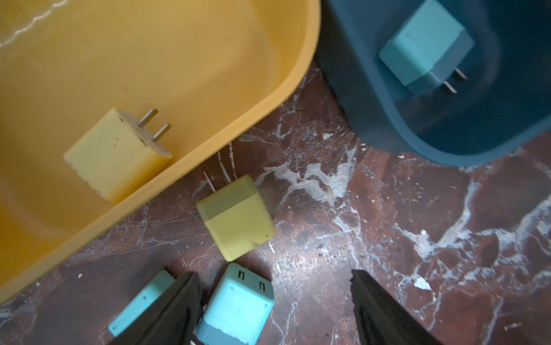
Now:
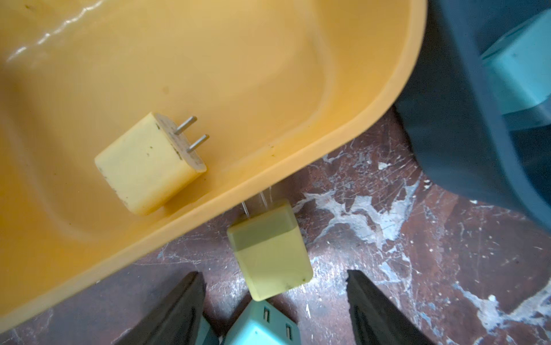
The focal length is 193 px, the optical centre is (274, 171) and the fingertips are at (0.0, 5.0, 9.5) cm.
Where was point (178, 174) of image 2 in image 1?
[145, 161]
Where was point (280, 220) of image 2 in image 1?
[241, 189]
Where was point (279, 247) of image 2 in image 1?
[243, 211]
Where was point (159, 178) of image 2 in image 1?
[127, 165]
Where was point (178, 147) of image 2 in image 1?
[142, 136]
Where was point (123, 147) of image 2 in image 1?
[90, 140]
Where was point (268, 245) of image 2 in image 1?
[233, 211]
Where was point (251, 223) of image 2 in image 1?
[216, 195]
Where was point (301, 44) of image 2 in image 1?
[246, 40]
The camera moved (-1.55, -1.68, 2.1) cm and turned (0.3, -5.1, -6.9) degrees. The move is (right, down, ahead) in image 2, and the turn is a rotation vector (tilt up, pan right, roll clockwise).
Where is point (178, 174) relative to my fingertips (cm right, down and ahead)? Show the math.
Same point in image 1: (145, 161)
Lens distortion: small
Corrected for the turn = (145, 161) rotated by (-0.3, 5.1, 6.9) degrees = (170, 149)
Disparity in y = 149 - 174 = -25 px
Pixels from centre = 149 - 171 = -22 px
Depth = (focal length * move down - pixels from centre * move ahead) / disparity = (193 * (-1.68) - (-22) * 2.1) / (-25) = (-324.24 - (-46.2)) / (-25) = -278.04 / (-25) = 11.1 cm
Right of the camera = (x - centre x) * depth / focal length = (178 - 274) * 11.1 / 193 = -5.5 cm
Down from the camera = (y - centre y) * depth / focal length = (174 - 171) * 11.1 / 193 = 0.2 cm
From the fingertips = (right, down, depth) - fingertips = (-5.5, 0.2, 11.1) - (0.0, 5.0, 9.5) = (-5.5, -4.8, 1.6) cm
Would closing now pinch that exact spot? no
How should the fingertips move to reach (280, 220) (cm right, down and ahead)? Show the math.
Same point in image 1: (241, 189)
Lens distortion: small
Corrected for the turn = (241, 189) rotated by (-0.3, 5.1, 6.9) degrees = (256, 187)
Disparity in y = 187 - 220 = -33 px
Pixels from centre = 187 - 171 = 16 px
Depth = (focal length * move down - pixels from centre * move ahead) / disparity = (193 * (-1.68) - 16 * 2.1) / (-33) = (-324.24 - 33.6) / (-33) = -357.84 / (-33) = 10.8 cm
Right of the camera = (x - centre x) * depth / focal length = (280 - 274) * 10.8 / 193 = 0.3 cm
Down from the camera = (y - centre y) * depth / focal length = (220 - 171) * 10.8 / 193 = 2.7 cm
From the fingertips = (right, down, depth) - fingertips = (0.3, 2.7, 10.8) - (0.0, 5.0, 9.5) = (0.3, -2.3, 1.3) cm
Would closing now pinch that exact spot? no
